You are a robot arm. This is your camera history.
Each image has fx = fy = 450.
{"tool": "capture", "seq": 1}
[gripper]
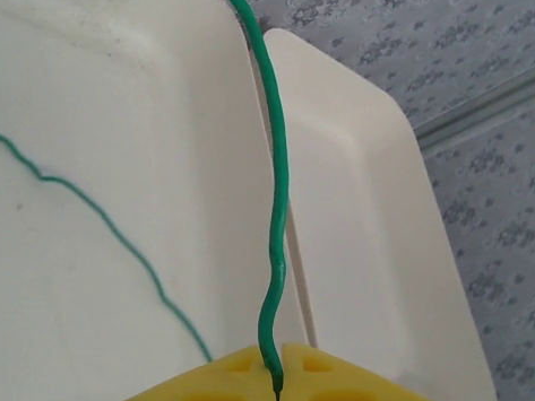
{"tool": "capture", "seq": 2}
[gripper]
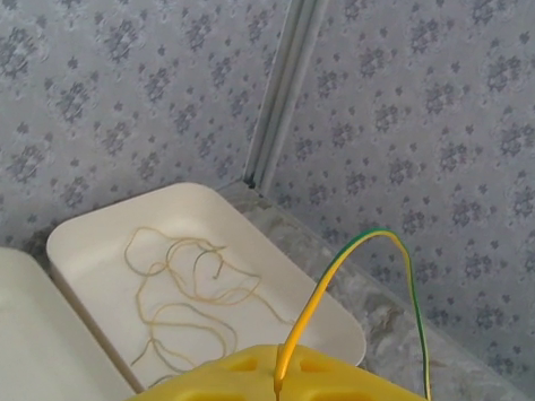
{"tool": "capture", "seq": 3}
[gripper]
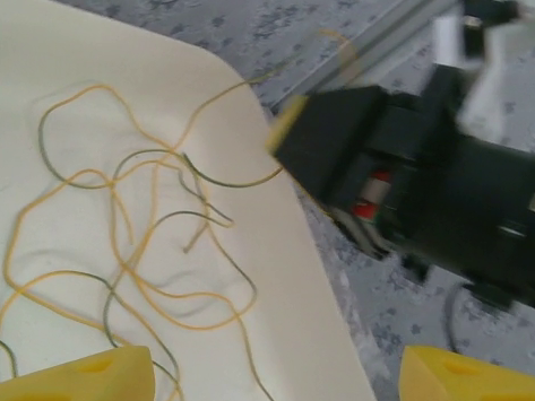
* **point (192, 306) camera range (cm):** 31.7
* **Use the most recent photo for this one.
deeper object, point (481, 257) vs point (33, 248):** point (33, 248)
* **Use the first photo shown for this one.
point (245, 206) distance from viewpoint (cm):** 30.1
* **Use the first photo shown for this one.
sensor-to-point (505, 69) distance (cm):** 58.3
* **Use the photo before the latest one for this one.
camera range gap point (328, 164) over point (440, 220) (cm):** 10.4
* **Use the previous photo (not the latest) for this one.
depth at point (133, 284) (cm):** 59.8
